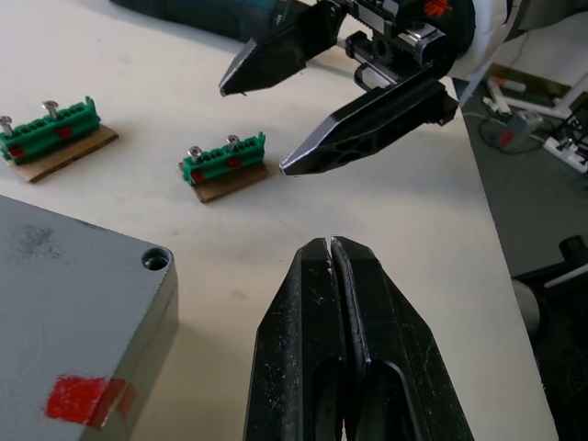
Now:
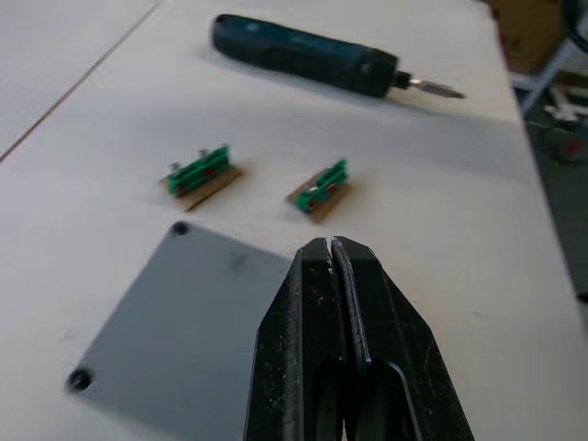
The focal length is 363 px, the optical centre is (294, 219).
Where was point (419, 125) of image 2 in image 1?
[344, 90]
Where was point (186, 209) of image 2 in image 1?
[29, 180]
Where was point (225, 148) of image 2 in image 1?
[89, 103]
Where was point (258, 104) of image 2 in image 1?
[150, 59]
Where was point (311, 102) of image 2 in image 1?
[218, 60]
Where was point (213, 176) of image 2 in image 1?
[74, 141]
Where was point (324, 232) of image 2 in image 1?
[218, 210]
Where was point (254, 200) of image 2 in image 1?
[128, 171]
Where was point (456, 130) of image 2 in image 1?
hidden
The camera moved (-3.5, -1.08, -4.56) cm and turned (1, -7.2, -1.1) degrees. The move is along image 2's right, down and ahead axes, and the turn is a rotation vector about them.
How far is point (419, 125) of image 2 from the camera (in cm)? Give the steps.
Same point in image 1: (344, 90)
Lens distortion: small
Without the rotation = (344, 90) rotated by (-1, 7.2, 1.1) degrees = (394, 95)
Parallax in y = 95 − 125 = -30 px
Pixels from centre = 95 − 219 = -124 px
Depth = (focal length × move down − pixels from centre × move ahead) ÷ parallax = (363 × (-1.08) − (-124) × (-4.56)) ÷ (-30) = (-392.04 − 565.44) ÷ (-30) = -957.48 ÷ (-30) = 31.9 cm
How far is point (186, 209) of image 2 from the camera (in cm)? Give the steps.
Same point in image 1: (29, 180)
Lens distortion: small
Without the rotation = (29, 180) rotated by (-1, 7.2, 1.1) degrees = (94, 185)
Parallax in x = 94 − 186 = -92 px
Pixels from centre = 94 − 294 = -200 px
Depth = (focal length × move right − pixels from centre × move ahead) ÷ parallax = (363 × (-3.5) − (-200) × (-4.56)) ÷ (-92) = (-1270.5 − 912) ÷ (-92) = -2182.5 ÷ (-92) = 23.7 cm
